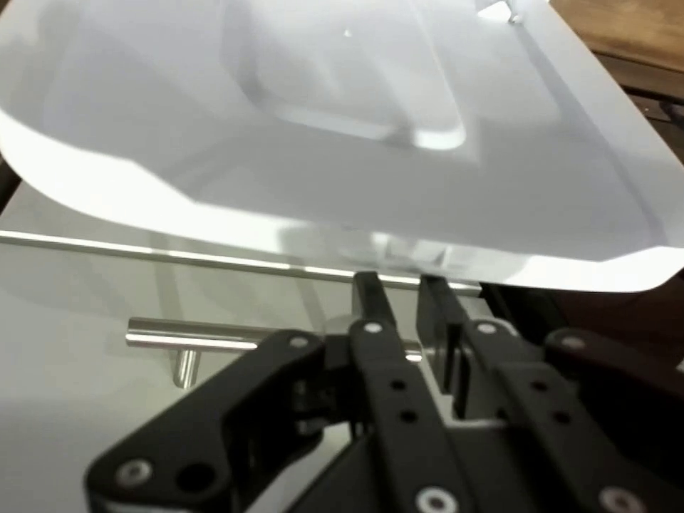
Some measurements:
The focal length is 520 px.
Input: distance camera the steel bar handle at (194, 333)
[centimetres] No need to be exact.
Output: 20cm
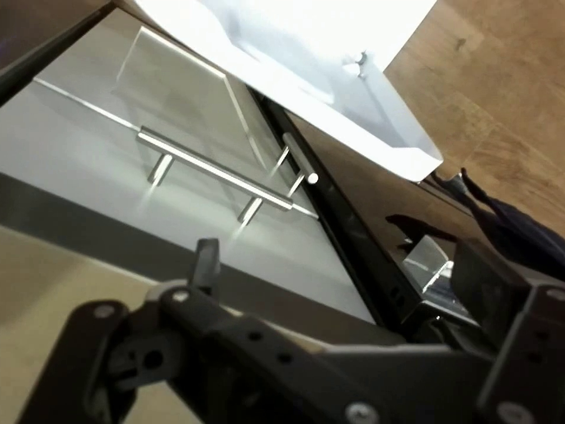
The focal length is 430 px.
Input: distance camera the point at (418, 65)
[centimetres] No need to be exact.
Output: 112cm
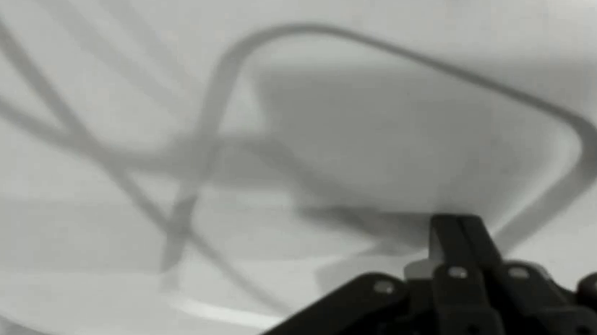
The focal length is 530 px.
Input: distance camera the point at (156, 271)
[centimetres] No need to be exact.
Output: 20cm
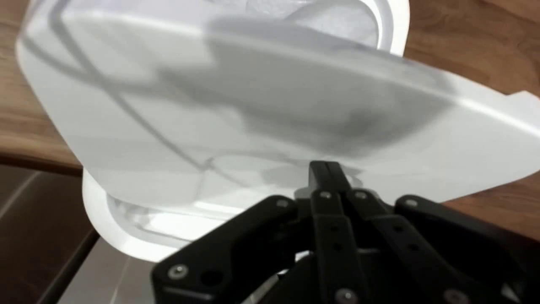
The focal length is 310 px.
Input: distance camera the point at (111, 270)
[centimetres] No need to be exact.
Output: 44cm
